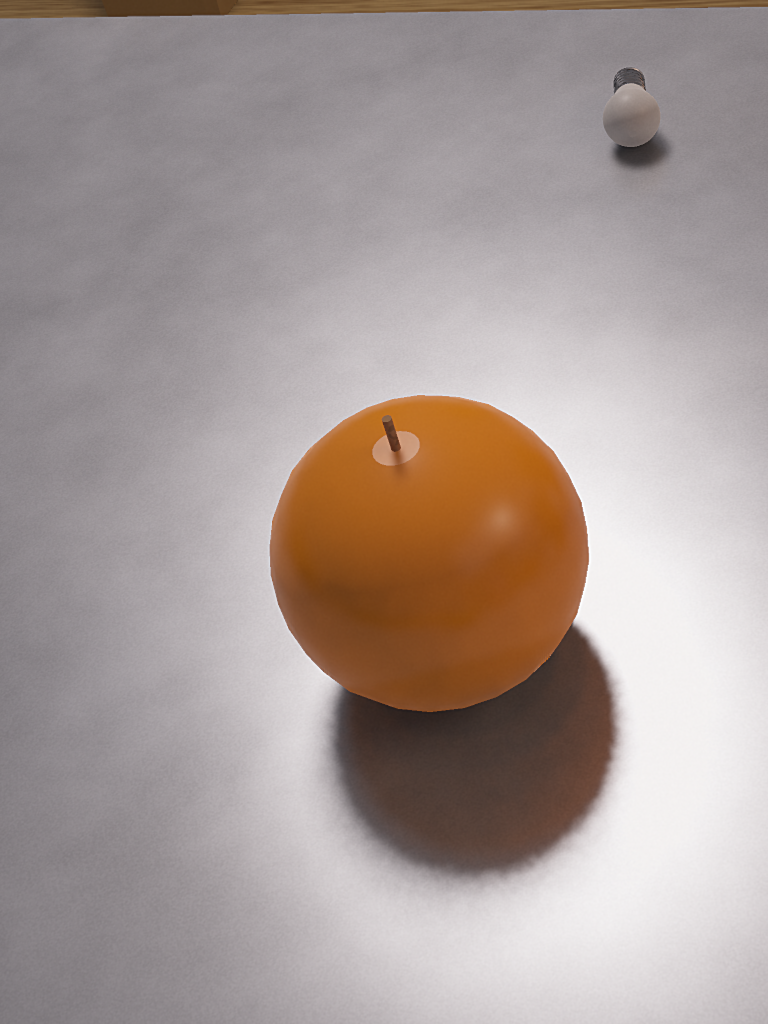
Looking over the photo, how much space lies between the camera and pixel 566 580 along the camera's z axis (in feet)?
1.348

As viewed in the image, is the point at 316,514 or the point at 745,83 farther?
the point at 745,83

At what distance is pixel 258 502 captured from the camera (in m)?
0.521

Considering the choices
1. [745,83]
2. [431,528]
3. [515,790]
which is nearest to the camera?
[431,528]

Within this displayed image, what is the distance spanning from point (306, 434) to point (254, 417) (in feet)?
0.074

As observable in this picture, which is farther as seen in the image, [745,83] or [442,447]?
[745,83]

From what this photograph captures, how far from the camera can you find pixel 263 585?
0.495 metres

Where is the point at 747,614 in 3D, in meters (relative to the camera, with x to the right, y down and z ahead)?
(0.099, 0.028, 0.445)

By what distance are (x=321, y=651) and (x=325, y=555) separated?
28mm

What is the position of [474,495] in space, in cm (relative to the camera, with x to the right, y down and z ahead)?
(2.2, -0.4, 39.8)

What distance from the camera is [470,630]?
39.8 centimetres

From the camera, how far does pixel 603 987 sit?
1.248 feet

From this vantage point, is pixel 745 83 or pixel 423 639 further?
pixel 745 83

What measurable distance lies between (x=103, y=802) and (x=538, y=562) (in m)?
0.143

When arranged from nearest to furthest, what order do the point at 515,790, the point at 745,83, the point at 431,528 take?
the point at 431,528, the point at 515,790, the point at 745,83

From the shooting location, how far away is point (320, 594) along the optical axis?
0.405 meters

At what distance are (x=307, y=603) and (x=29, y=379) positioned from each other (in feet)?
0.741

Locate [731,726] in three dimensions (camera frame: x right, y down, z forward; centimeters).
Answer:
(8.9, 5.5, 42.2)

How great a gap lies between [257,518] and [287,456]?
28 millimetres

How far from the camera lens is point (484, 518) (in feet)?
1.301

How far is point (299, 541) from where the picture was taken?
410 mm

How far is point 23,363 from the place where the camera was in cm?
60.2
